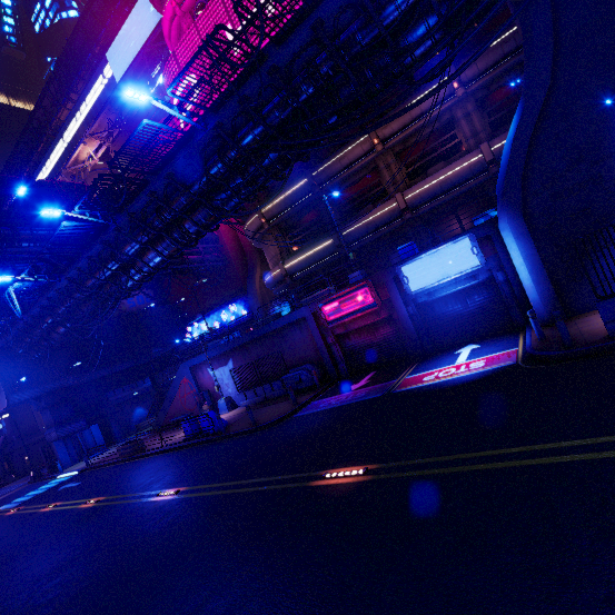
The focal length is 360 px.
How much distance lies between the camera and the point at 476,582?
4015mm

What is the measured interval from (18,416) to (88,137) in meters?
38.9

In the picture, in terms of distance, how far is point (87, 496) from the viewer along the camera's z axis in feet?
56.0

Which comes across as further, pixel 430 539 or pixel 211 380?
pixel 211 380

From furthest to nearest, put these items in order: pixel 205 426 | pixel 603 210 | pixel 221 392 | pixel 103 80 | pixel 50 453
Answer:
pixel 103 80, pixel 50 453, pixel 221 392, pixel 205 426, pixel 603 210

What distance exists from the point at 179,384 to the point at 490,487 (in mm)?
26910

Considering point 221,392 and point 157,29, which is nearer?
point 221,392

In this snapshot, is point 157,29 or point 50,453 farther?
point 157,29

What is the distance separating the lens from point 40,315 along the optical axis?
2629 centimetres

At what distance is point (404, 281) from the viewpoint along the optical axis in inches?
701

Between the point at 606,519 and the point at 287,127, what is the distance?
1365 cm

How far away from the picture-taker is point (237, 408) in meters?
25.2

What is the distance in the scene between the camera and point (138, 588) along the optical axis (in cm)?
672

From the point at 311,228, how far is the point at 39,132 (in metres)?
53.3

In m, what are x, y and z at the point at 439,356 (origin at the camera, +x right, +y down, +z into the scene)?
(6.16, 2.32, 16.61)

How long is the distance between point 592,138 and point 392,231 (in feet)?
41.1

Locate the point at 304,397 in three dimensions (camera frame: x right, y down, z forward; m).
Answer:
(-0.19, 4.90, 18.98)

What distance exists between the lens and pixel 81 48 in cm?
4545

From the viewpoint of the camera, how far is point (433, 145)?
73.3ft

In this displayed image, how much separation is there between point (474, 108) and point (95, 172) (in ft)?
197

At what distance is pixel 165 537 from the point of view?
339 inches

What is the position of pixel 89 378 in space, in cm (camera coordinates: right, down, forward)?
(-2344, 772, 3750)

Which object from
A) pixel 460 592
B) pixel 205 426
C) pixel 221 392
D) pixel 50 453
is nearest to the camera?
pixel 460 592
